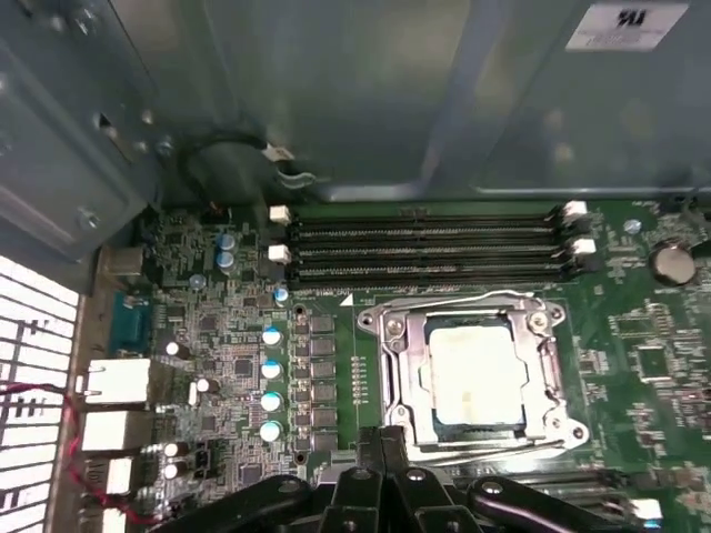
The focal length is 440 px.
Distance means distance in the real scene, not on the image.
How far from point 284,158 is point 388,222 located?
6.4cm

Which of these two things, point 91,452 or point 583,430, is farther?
point 583,430

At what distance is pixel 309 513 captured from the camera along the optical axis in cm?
10.1

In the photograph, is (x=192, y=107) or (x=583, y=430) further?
(x=583, y=430)

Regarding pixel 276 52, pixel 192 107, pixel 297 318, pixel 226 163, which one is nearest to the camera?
pixel 276 52

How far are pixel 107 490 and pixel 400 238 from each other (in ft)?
0.55

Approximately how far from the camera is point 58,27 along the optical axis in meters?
0.11

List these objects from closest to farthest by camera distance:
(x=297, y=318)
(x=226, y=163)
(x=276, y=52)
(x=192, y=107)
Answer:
(x=276, y=52), (x=192, y=107), (x=226, y=163), (x=297, y=318)

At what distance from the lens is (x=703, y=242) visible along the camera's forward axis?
0.749ft

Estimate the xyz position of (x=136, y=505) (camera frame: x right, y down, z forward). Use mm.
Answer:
(-89, 96, 179)

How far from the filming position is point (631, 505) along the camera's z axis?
180 millimetres

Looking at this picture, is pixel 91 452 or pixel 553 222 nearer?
pixel 91 452

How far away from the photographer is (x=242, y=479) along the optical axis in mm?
189

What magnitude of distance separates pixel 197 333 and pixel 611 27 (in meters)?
0.20

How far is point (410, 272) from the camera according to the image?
0.22 meters

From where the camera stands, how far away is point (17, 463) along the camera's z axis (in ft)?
0.45

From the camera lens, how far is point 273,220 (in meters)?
0.21

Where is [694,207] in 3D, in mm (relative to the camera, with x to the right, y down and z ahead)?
(188, -36, 241)

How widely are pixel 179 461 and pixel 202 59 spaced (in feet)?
0.51

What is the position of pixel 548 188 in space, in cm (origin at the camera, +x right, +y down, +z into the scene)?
(10.3, -4.5, 23.2)

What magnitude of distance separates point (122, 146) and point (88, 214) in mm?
27

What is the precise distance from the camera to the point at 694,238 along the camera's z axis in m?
0.24

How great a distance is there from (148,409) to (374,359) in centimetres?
10.2
